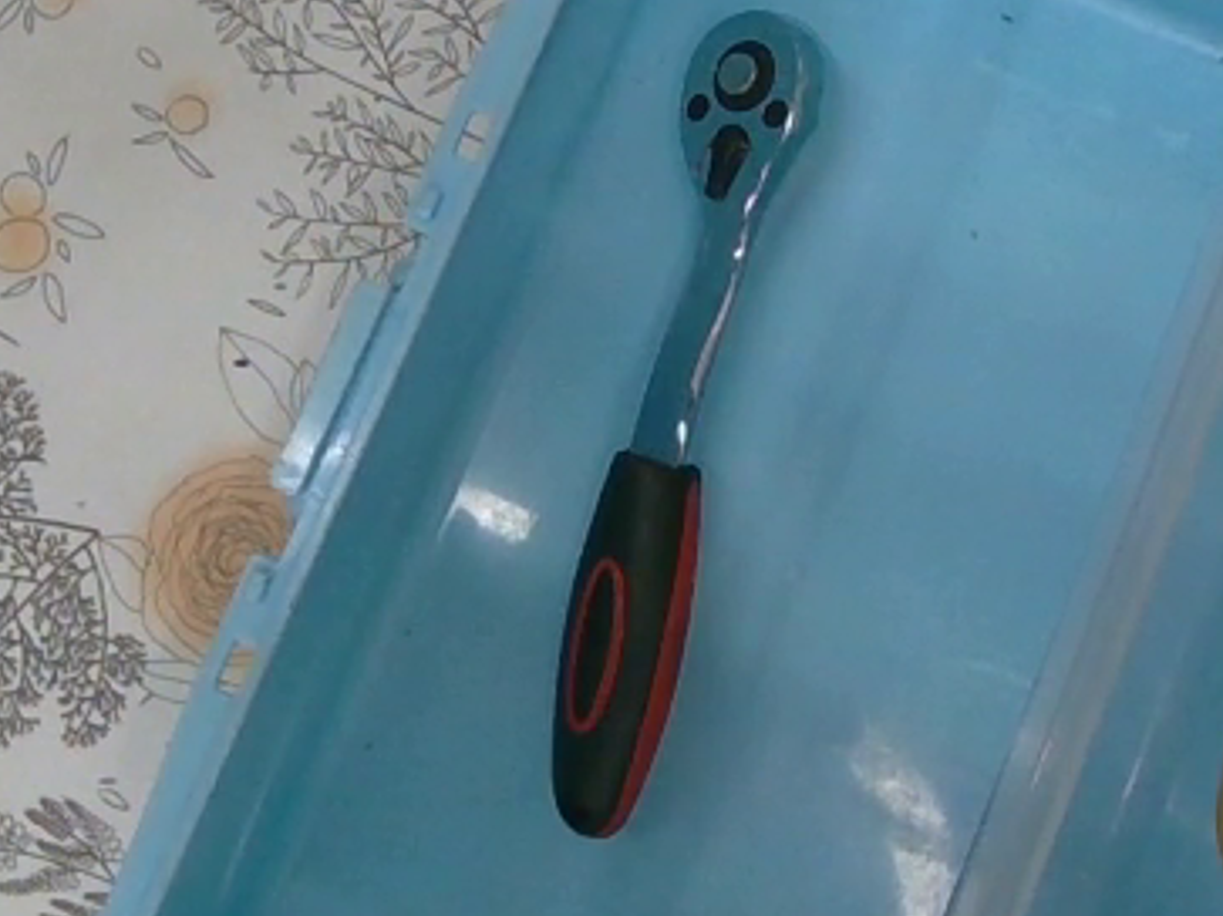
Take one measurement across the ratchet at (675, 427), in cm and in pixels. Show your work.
Actual span: about 14.9 cm
Edge pixels: (583, 836), (769, 15)
Span in the image = sqrt((769 - 583)^2 + (836 - 15)^2) = 842 px
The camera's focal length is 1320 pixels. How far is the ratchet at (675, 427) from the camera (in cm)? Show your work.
Distance from the camera = focal length * actual span / span in the image = 1320 * 14.9 / 842 = 23.4 cm
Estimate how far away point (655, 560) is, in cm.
22.6
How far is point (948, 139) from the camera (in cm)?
25.2
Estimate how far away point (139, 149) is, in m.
0.264
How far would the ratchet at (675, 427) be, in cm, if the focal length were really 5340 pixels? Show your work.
Distance from the camera = focal length * actual span / span in the image = 5340 * 14.9 / 842 = 94.5 cm
